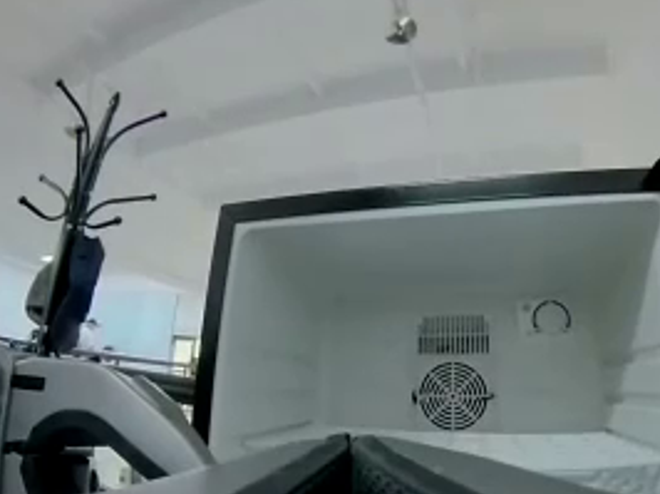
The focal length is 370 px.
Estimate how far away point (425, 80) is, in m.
3.393
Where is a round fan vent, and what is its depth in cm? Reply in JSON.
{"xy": [452, 398], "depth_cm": 45.2}
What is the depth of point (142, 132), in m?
4.217
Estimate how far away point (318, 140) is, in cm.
426.7
